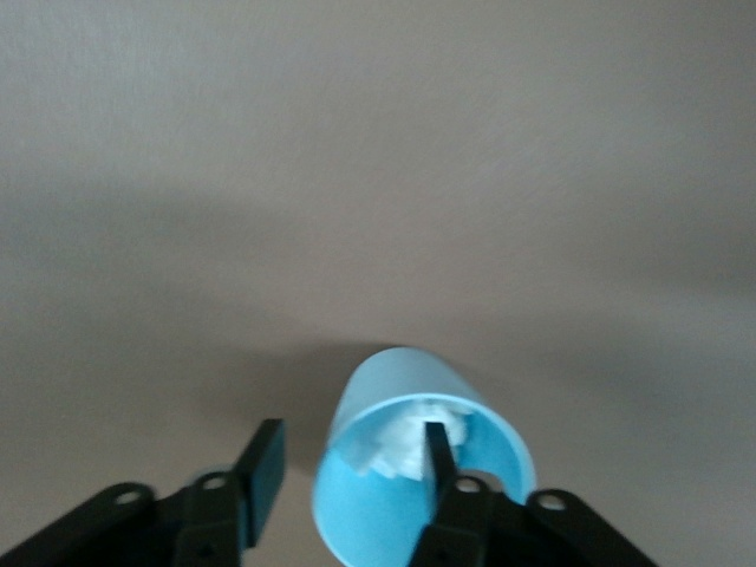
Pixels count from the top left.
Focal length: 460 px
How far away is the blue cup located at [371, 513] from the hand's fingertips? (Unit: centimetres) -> 3.0 cm
